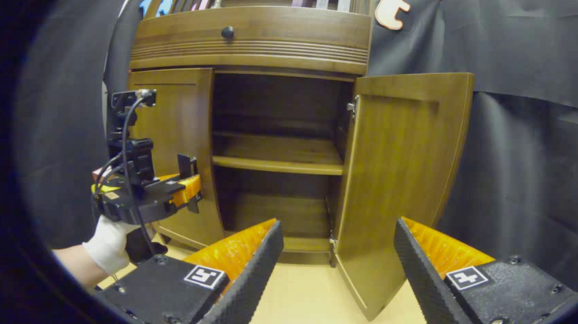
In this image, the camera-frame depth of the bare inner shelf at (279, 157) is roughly 532 millimeters.
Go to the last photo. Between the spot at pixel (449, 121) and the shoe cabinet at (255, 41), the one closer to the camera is the spot at pixel (449, 121).
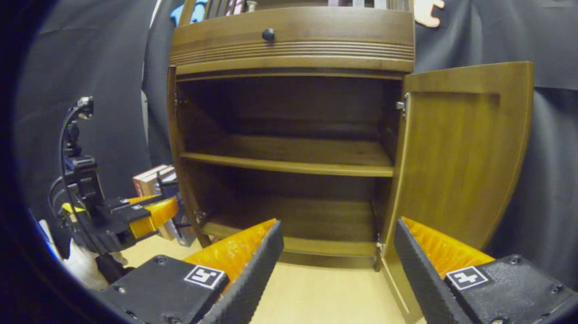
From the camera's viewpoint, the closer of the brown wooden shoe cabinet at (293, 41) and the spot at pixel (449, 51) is the brown wooden shoe cabinet at (293, 41).
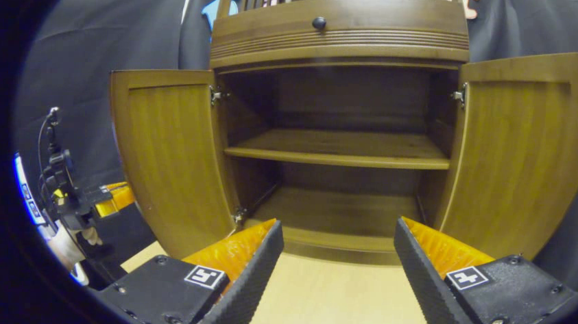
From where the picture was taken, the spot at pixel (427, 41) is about 267 millimeters away.
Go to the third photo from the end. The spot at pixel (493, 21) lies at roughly 388 millimeters from the camera.
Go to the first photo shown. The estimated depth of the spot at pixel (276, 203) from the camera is 804 millimeters.
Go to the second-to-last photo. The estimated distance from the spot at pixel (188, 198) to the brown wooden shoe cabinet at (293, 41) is 524 millimeters.
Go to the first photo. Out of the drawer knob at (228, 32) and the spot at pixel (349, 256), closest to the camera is the drawer knob at (228, 32).
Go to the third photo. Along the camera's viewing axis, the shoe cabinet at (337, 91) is 709 millimeters out.
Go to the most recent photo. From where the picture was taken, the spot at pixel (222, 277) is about 83 millimeters away.
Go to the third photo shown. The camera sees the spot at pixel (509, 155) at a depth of 165 millimeters.
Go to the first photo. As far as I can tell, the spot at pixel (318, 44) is 355 millimeters from the camera.
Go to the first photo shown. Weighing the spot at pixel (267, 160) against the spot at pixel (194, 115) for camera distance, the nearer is the spot at pixel (194, 115).
